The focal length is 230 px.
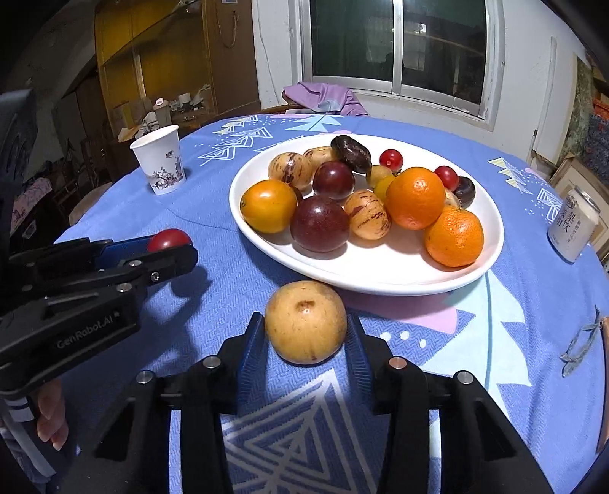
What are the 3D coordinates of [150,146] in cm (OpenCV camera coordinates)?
(-19.1, -13.9, 21.6)

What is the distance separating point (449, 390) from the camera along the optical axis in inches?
2.50

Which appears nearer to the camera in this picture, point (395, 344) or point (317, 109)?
point (395, 344)

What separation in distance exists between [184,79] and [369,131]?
5.057 feet

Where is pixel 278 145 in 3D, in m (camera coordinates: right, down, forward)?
(-0.033, -0.136, 0.256)

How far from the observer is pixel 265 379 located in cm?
12.0

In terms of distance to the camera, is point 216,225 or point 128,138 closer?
point 216,225

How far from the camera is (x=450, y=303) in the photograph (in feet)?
0.48

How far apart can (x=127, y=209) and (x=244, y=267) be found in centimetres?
22.9

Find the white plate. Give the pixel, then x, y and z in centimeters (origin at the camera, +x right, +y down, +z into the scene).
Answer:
(380,273), at (5.2, 1.0, 15.8)

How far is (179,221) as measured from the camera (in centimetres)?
22.4

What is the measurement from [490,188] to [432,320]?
0.897 feet

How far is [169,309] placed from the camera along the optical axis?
0.15 m

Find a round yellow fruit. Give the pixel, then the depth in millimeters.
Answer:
(306, 321), 108 millimeters

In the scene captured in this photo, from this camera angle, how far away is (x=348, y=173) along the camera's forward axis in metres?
0.20

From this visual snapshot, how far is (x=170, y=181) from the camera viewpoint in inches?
10.55

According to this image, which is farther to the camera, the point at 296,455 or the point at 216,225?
the point at 216,225

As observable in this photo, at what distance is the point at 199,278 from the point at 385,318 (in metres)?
0.14

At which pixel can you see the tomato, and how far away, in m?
[169,239], 0.129 m

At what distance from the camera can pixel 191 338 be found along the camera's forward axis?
5.40 inches
